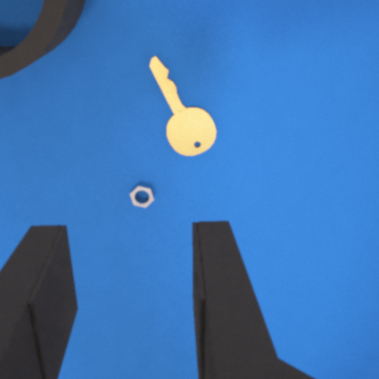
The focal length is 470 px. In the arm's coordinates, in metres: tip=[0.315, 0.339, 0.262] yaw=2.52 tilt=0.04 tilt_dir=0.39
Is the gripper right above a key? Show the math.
Key: at (184, 118)
Where the gripper would land: (160, 92)
Gap right in the picture ≈ 0.013 m
Gap up in the picture ≈ -0.014 m
Picture right, in the arm's axes = (cos(yaw), sin(yaw)) = (cos(2.52), sin(2.52)) = (-0.813, 0.582)
Picture up, in the arm's axes = (-sin(yaw), cos(yaw)) = (-0.582, -0.813)
Move = gap right × picture right + gap up × picture up = 0.013 × (-0.813, 0.582) + (-0.014) × (-0.582, -0.813) = (-0.002, 0.019) m
Target = tip + move = (0.315, 0.339) + (-0.002, 0.019) = (0.313, 0.358) m
Length of the move = √((-0.002)² + 0.019²) = 0.019 m
Lined up (within 0.02 m)? 0.019 < 0.02, so yes
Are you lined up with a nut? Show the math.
Nut: at (139, 201)
Where the gripper would land: (160, 92)
Gap right in the picture ≈ -0.015 m
Gap up in the picture ≈ -0.063 m
Picture right, in the arm's axes = (cos(yaw), sin(yaw)) = (cos(2.52), sin(2.52)) = (-0.813, 0.582)
Picture up, in the arm's axes = (-sin(yaw), cos(yaw)) = (-0.582, -0.813)
Move = gap right × picture right + gap up × picture up = -0.015 × (-0.813, 0.582) + (-0.063) × (-0.582, -0.813) = (0.049, 0.042) m
Target = tip + move = (0.315, 0.339) + (0.049, 0.042) = (0.364, 0.381) m
Length of the move = √(0.049² + 0.042²) = 0.065 m
Lined up (within 0.02 m)? 0.065 ≥ 0.02, so no
